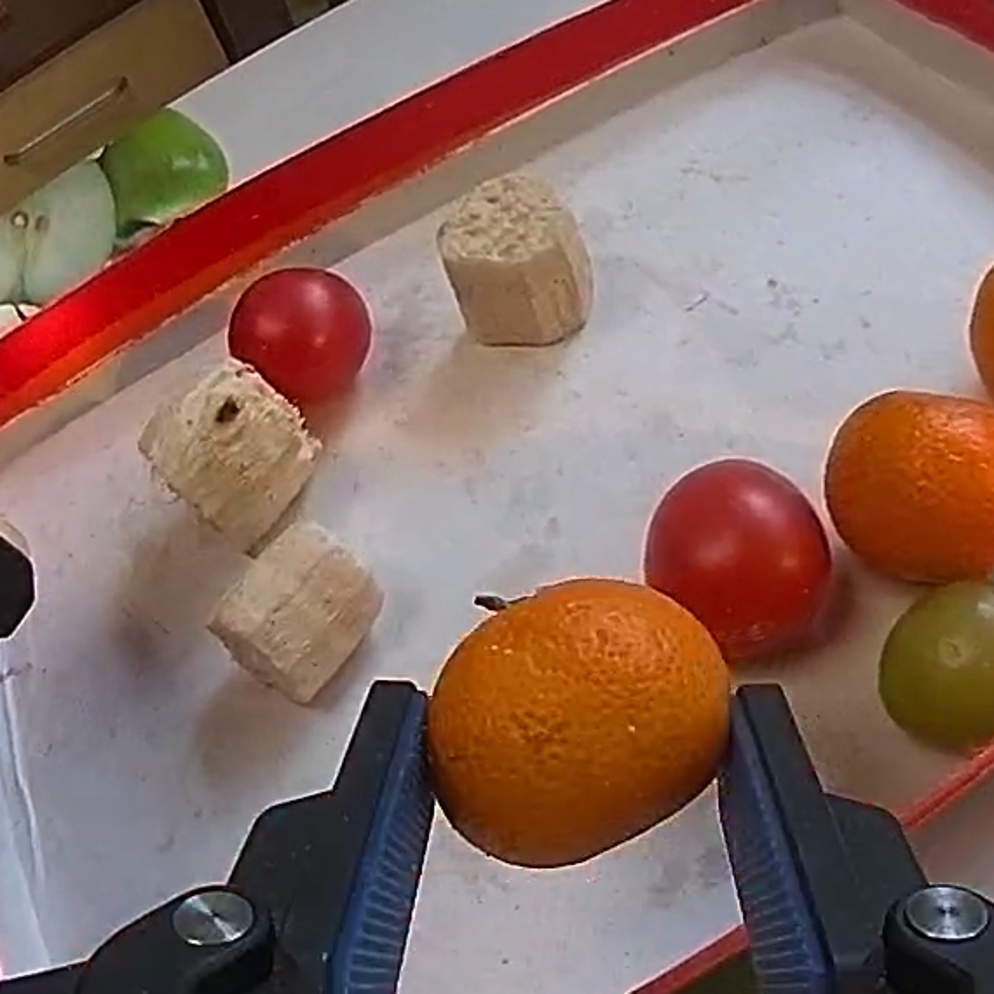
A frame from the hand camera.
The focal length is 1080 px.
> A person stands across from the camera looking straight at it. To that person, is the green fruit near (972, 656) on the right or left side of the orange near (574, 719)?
left
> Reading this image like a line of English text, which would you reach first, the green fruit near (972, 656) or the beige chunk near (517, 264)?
the beige chunk
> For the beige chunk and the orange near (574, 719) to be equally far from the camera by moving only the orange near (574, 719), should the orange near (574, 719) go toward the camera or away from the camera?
away from the camera
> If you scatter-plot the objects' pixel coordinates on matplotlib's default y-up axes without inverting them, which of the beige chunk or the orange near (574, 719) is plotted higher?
the orange
